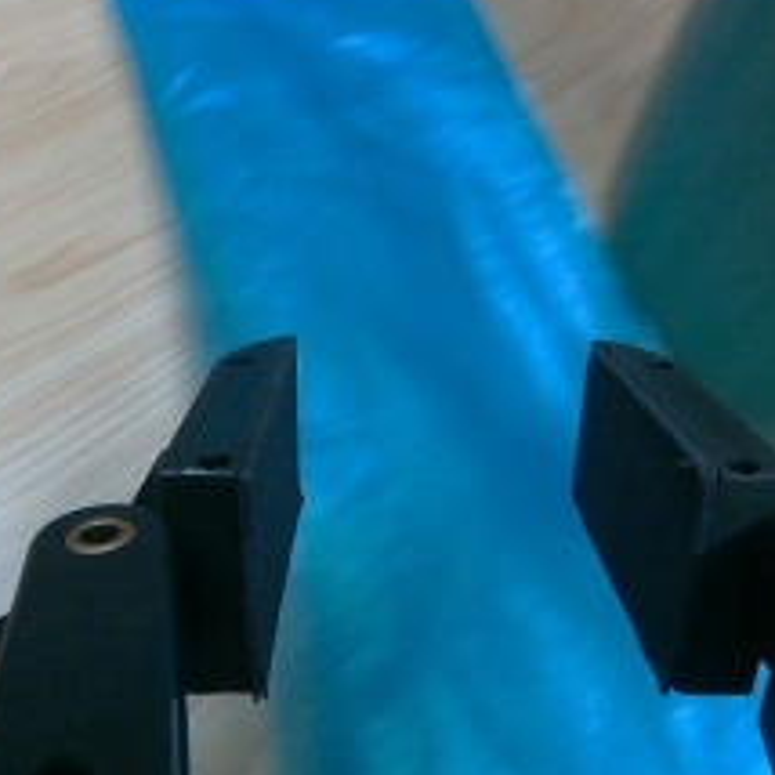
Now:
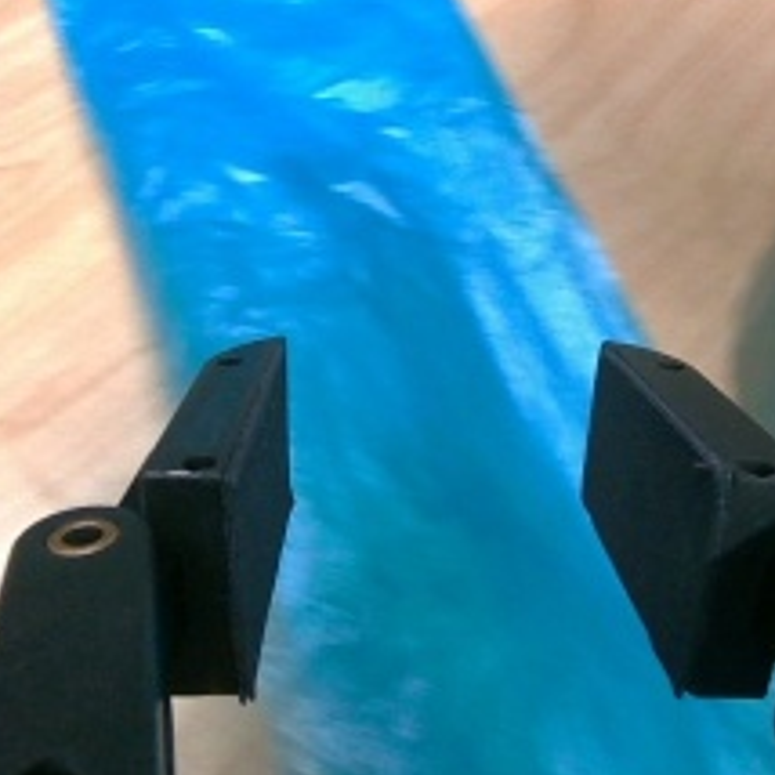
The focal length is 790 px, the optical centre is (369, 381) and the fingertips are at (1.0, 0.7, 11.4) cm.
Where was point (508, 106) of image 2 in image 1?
[505, 72]
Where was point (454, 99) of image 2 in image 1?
[456, 62]
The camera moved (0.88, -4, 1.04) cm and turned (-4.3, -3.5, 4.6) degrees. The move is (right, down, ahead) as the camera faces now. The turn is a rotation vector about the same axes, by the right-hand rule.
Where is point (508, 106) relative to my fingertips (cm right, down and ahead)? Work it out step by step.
Same point in image 1: (505, 72)
Lens distortion: small
Without the rotation = (505, 72) rotated by (4.3, 3.5, -4.6) degrees = (532, -15)
Parallax in y = -15 - 106 = -121 px
Pixels from centre = -15 - 381 = -396 px
Depth = (focal length * move down - pixels from centre * move ahead) / parallax = (790 * (-4) - (-396) * 1.04) / (-121) = (-3160 - (-411.84)) / (-121) = -2748.16 / (-121) = 22.7 cm
Right of the camera = (x - centre x) * depth / focal length = (508 - 369) * 22.7 / 790 = 4.0 cm
Down from the camera = (y - centre y) * depth / focal length = (106 - 381) * 22.7 / 790 = -7.9 cm
From the fingertips = (right, down, depth) - fingertips = (4.0, -7.9, 22.7) - (1.0, 0.7, 11.4) = (3.0, -8.6, 11.3) cm
Between the fingers? no
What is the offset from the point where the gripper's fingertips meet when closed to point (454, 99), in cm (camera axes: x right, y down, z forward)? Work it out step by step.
Same point in image 1: (456, 62)
Lens distortion: small
Without the rotation = (456, 62) rotated by (4.3, 3.5, -4.6) degrees = (480, -20)
Parallax in y = -20 - 99 = -119 px
Pixels from centre = -20 - 381 = -401 px
Depth = (focal length * move down - pixels from centre * move ahead) / parallax = (790 * (-4) - (-401) * 1.04) / (-119) = (-3160 - (-417.04)) / (-119) = -2742.96 / (-119) = 23.1 cm
Right of the camera = (x - centre x) * depth / focal length = (454 - 369) * 23.1 / 790 = 2.5 cm
Down from the camera = (y - centre y) * depth / focal length = (99 - 381) * 23.1 / 790 = -8.2 cm
From the fingertips = (right, down, depth) - fingertips = (2.5, -8.2, 23.1) - (1.0, 0.7, 11.4) = (1.5, -8.9, 11.7) cm
Between the fingers? no
